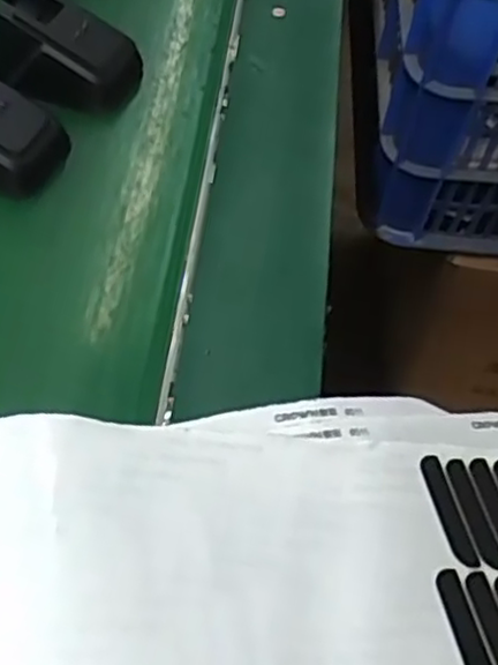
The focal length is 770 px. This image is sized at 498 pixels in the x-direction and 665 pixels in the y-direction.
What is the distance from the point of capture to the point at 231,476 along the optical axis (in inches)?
9.44

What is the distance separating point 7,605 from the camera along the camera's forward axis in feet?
0.66

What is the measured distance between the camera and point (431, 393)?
91.4 cm

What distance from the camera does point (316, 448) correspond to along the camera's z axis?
25.8cm

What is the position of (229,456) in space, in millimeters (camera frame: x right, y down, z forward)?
(-6, 38, 245)

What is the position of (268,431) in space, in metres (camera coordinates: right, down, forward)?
(0.006, 0.032, 0.260)

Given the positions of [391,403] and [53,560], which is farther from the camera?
[391,403]

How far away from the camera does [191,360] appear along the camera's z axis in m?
0.28

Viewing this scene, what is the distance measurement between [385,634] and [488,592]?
3.6 centimetres

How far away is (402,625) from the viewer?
0.738 ft

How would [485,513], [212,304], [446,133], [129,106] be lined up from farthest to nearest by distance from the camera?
1. [446,133]
2. [129,106]
3. [212,304]
4. [485,513]

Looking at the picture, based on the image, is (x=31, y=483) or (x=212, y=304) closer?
(x=31, y=483)

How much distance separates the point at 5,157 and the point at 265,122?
0.12 m

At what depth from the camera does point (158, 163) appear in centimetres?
33.2

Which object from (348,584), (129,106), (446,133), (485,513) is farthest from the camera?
(446,133)

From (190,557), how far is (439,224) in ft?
1.78

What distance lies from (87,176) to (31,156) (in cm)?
2.7

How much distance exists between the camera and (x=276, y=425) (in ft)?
0.86

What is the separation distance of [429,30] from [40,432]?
441 millimetres

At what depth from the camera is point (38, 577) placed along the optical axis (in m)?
0.20

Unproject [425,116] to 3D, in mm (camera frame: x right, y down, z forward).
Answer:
(136, -167, 591)

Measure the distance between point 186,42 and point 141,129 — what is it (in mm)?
62

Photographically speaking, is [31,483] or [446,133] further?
[446,133]
